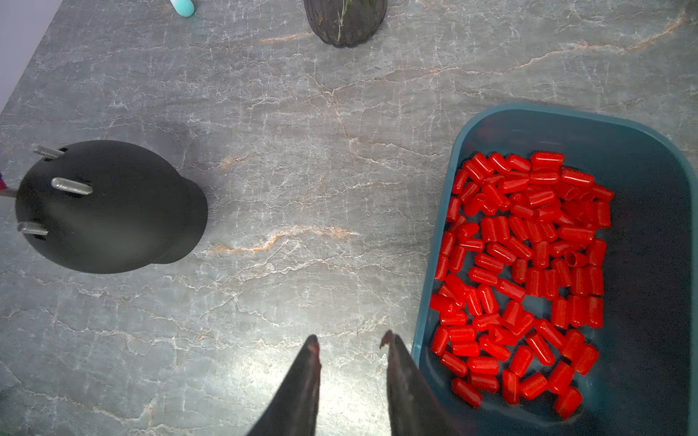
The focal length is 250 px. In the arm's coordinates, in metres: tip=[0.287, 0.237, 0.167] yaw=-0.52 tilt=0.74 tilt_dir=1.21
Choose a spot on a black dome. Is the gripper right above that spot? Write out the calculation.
Black dome: pixel (121, 218)
Spot straight below the gripper: (374, 310)
Offset right in the image: about -0.193 m
Offset up in the image: about 0.069 m
Image right, in the arm's axes = (cos(yaw), sin(yaw)) = (cos(-0.52), sin(-0.52)) = (0.868, -0.497)
Image up, in the arm's axes = (-sin(yaw), cos(yaw)) = (0.497, 0.868)
Move = offset right * image right + offset up * image up = -0.193 * (0.868, -0.497) + 0.069 * (0.497, 0.868) = (-0.133, 0.156) m
Target = tip + move = (0.287, 0.237) + (-0.133, 0.156) = (0.154, 0.393) m
Length of the move = sqrt((-0.133)^2 + 0.156^2) = 0.205 m
Lined up (within 0.02 m)? 0.205 >= 0.02, so no
